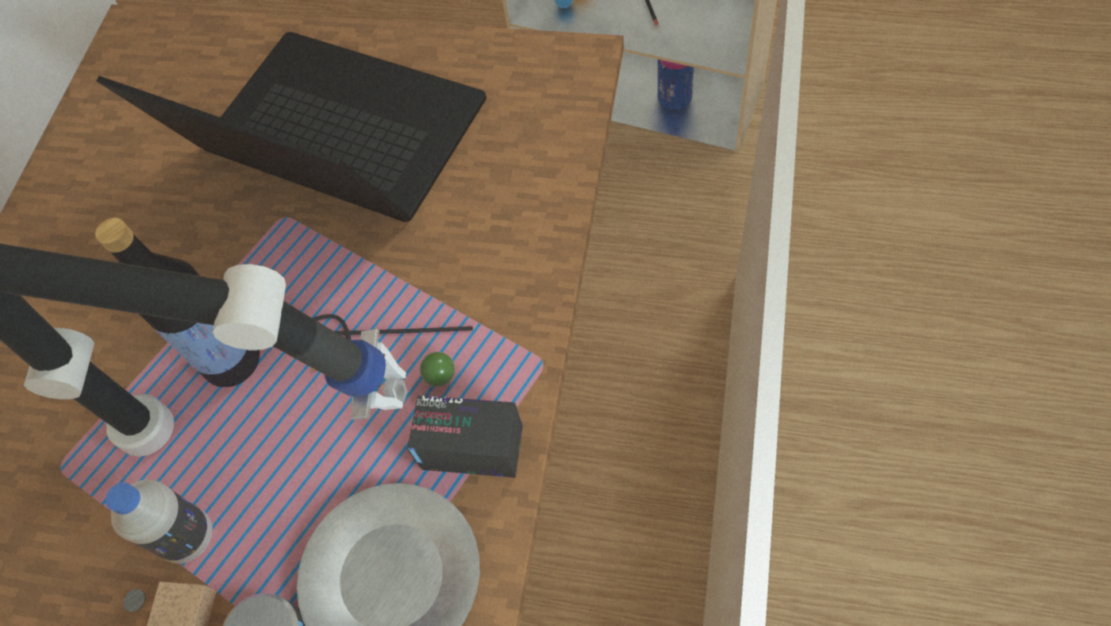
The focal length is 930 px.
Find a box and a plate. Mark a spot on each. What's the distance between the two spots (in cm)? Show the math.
Box: at (466, 436), depth ≈ 102.5 cm
Plate: at (390, 562), depth ≈ 103.7 cm
Difference in the image plane ≈ 16.6 cm
Depth difference = 103.7 - 102.5 = 1.2 cm
Distance = √(difference in the image plane² + depth difference²) = √(16.6² + 1.2²) = 16.6 cm
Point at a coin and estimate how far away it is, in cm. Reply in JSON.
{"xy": [134, 600], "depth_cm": 104.5}
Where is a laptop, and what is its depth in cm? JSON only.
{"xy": [336, 118], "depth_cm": 134.1}
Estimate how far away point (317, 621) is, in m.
1.00
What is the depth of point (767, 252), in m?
0.95
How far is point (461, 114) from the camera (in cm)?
132.5
